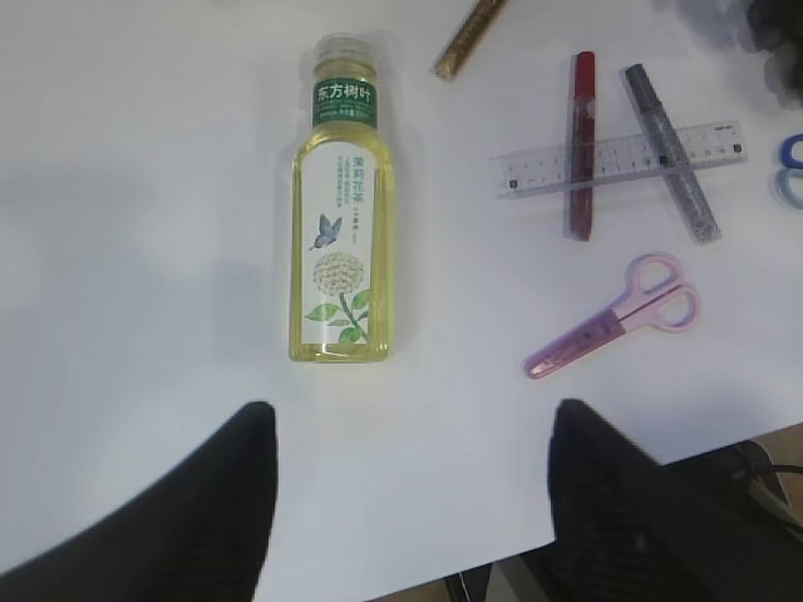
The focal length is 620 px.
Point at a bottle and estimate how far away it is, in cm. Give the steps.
Location: (341, 213)
Edge pixels: (340, 361), (348, 38)
Size in the image = √((348 - 340)² + (361 - 38)²) = 323 px
Real size ≈ 20.1 cm
Depth = focal length × real size / size in the image = 620 × 20.1 / 323 = 38.6 cm
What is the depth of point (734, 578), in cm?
6.5
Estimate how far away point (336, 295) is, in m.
0.35
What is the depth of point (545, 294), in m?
0.41
